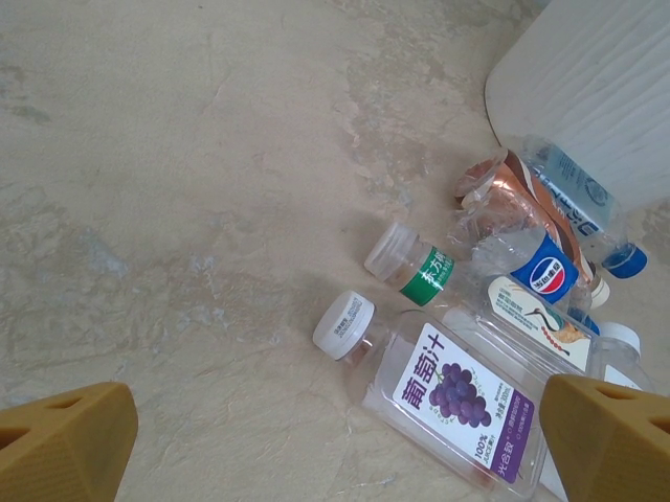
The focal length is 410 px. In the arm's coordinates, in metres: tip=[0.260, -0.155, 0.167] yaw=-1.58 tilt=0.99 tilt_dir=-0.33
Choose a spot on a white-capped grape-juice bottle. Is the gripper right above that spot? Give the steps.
White-capped grape-juice bottle: pixel (417, 375)
Going straight down, the gripper lands at: (210, 427)
Gap right in the image ≈ 0.103 m
Gap up in the image ≈ 0.028 m
Image right, in the arm's axes = (cos(yaw), sin(yaw)) = (cos(-1.58), sin(-1.58)) = (-0.009, -1.000)
Image up, in the arm's axes = (-sin(yaw), cos(yaw)) = (1.000, -0.009)
Move = gap right × image right + gap up × image up = 0.103 × (-0.009, -1.000) + 0.028 × (1.000, -0.009) = (0.027, -0.103) m
Target = tip + move = (0.260, -0.155) + (0.027, -0.103) = (0.287, -0.258) m
Distance to move = √(0.027² + (-0.103)²) = 0.106 m
Lined up (within 0.02 m)? 0.106 ≥ 0.02, so no
